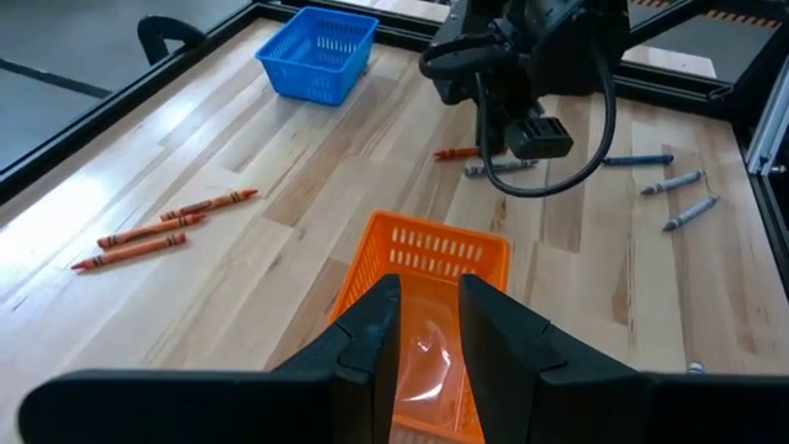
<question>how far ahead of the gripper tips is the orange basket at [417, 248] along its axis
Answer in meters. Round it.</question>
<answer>It's 0.21 m.</answer>
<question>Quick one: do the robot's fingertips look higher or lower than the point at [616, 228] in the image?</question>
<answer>The robot's fingertips are lower in the image.</answer>
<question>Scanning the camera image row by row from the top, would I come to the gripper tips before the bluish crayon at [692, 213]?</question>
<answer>No.</answer>
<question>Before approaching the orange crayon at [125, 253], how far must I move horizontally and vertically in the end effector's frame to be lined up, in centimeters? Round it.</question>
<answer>The in-plane displacement from the gripper axis to the orange crayon at [125, 253] amounts to 25 cm to the left and 9 cm down.</answer>
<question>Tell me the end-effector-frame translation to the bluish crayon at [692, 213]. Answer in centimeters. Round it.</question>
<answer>The fingertips will meet the bluish crayon at [692, 213] after a gripper-frame move of 30 cm to the right, 7 cm down and 30 cm forward.</answer>
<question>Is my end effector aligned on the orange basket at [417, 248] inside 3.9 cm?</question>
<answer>No.</answer>
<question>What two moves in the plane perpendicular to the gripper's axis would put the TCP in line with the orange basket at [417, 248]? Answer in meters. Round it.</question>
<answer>It's 0.01 m to the right and 0.08 m down.</answer>
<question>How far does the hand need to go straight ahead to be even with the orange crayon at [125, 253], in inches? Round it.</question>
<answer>The orange crayon at [125, 253] is 9 in ahead.</answer>
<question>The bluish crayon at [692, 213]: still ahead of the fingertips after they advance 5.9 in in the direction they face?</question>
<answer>Yes.</answer>
